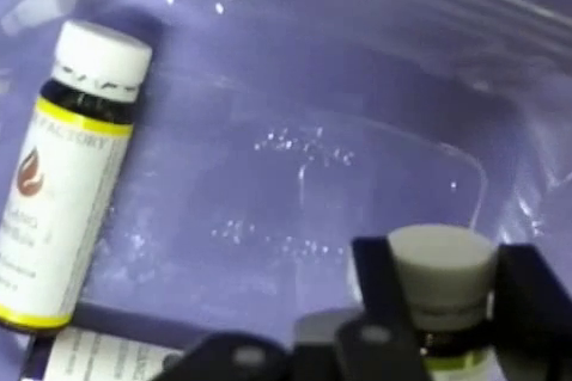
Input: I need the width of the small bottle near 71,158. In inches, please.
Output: About 0.9 in.
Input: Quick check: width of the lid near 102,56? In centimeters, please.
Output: 1.5 cm, roughly.
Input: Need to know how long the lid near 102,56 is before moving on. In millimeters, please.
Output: It measures roughly 22 mm.
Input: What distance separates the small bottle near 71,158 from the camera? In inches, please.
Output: Close to 8.3 in.
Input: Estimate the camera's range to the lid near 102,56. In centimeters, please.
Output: That's 20.6 cm.
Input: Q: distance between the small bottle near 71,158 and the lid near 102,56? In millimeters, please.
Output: Roughly 25 mm.
